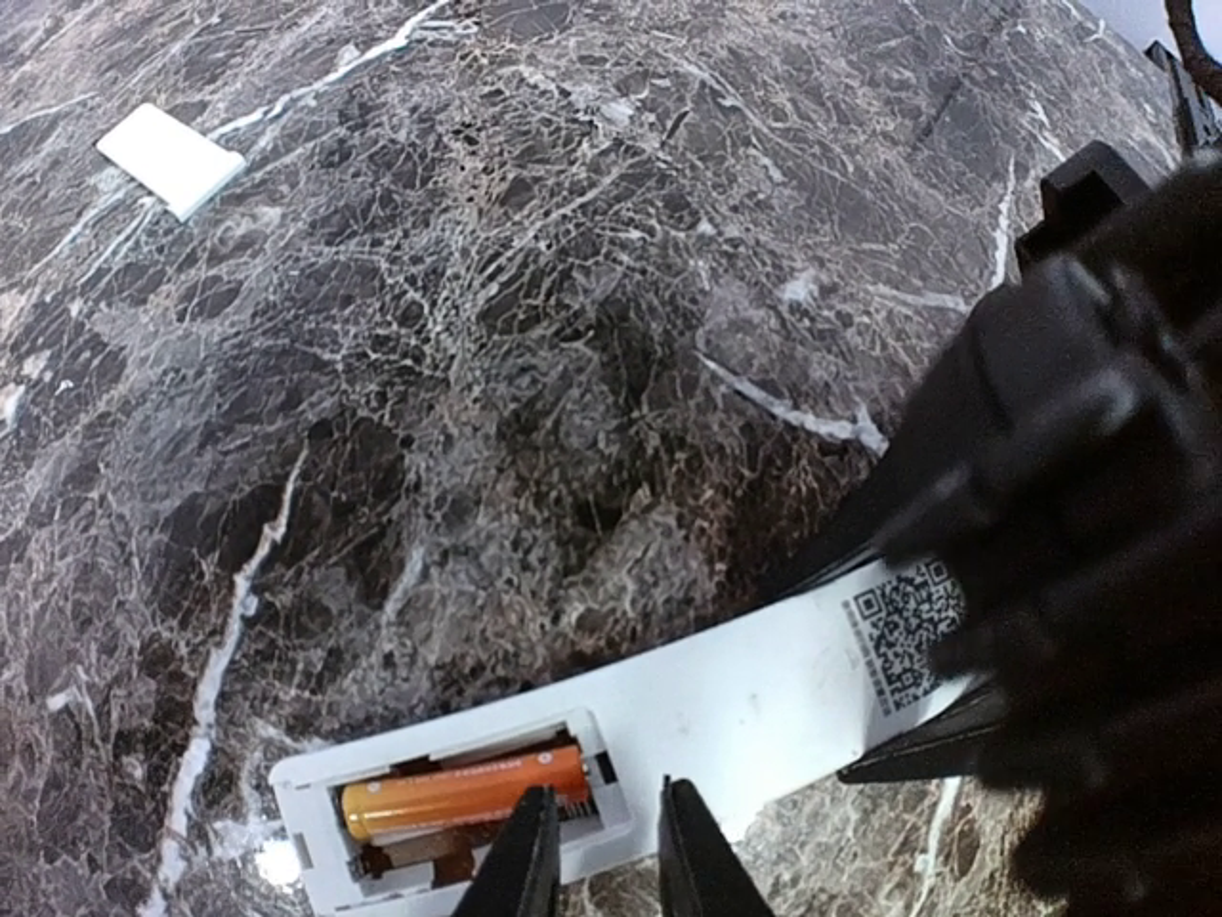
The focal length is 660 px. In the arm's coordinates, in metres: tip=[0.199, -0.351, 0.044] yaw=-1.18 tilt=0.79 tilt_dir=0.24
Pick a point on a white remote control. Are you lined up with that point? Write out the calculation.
White remote control: pixel (764, 698)
Spot straight below the gripper: (585, 782)
Offset right in the image: about 0.031 m
Offset up in the image: about 0.017 m
Image right, in the arm's axes = (cos(yaw), sin(yaw)) = (cos(-1.18), sin(-1.18)) = (0.381, -0.925)
Image up, in the arm's axes = (-sin(yaw), cos(yaw)) = (0.925, 0.381)
Move = offset right * image right + offset up * image up = 0.031 * (0.381, -0.925) + 0.017 * (0.925, 0.381) = (0.028, -0.022) m
Goal = tip + move = (0.199, -0.351) + (0.028, -0.022) = (0.227, -0.373) m
Length of the move = sqrt(0.028^2 + (-0.022)^2) = 0.036 m
Lined up (within 0.02 m)? 0.036 >= 0.02, so no
